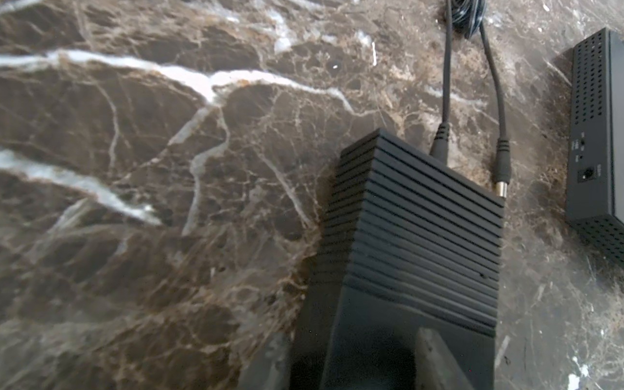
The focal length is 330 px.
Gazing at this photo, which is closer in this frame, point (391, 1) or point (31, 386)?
point (31, 386)

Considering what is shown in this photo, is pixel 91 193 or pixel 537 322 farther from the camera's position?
pixel 537 322

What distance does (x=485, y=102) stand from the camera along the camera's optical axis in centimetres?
17.9

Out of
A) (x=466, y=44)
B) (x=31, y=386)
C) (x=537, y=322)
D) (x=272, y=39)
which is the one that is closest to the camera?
(x=31, y=386)

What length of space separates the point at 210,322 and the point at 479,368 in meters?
0.087

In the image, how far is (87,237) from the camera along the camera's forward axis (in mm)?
101

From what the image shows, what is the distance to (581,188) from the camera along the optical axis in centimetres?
18.1

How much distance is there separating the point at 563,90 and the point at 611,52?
0.043m

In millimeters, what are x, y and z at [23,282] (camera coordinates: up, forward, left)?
(-20, 94, 71)

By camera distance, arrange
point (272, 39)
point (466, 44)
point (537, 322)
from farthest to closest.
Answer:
point (466, 44), point (537, 322), point (272, 39)

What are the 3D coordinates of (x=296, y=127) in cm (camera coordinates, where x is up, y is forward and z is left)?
(2.6, 13.1, 0.5)

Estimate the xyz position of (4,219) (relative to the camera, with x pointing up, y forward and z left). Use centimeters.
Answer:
(-0.5, 9.5, 7.8)

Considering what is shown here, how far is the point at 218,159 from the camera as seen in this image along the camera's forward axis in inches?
4.62

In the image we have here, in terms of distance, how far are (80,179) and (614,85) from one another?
0.298 meters

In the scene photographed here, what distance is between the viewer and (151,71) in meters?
0.115

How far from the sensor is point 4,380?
0.090m

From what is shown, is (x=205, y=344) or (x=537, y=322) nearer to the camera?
(x=205, y=344)

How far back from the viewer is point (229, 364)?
10.7 centimetres

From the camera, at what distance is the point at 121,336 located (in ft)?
0.325

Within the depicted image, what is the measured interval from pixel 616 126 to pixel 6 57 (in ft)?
0.970

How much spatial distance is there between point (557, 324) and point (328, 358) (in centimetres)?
14.7

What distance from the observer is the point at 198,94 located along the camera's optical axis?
119 mm
